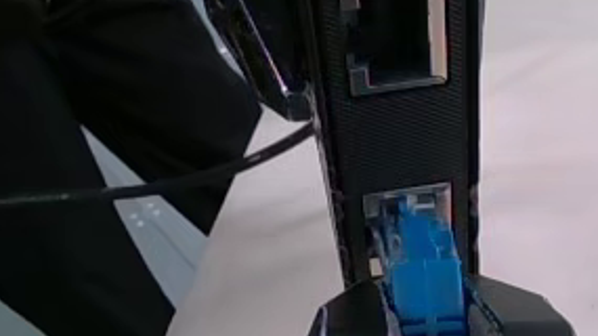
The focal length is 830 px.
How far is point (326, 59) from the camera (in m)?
0.10
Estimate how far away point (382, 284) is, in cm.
9.0
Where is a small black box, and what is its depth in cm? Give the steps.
Pixel: (382, 43)
Edges: (304, 44), (481, 23)
Size in the image = √((481 − 304)² + (44 − 23)²) = 178 px
Actual size ≈ 2.1 cm
Distance = focal length × actual size / size in the image = 830 × 2.1 / 178 = 9.8 cm
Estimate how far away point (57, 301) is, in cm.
78.3
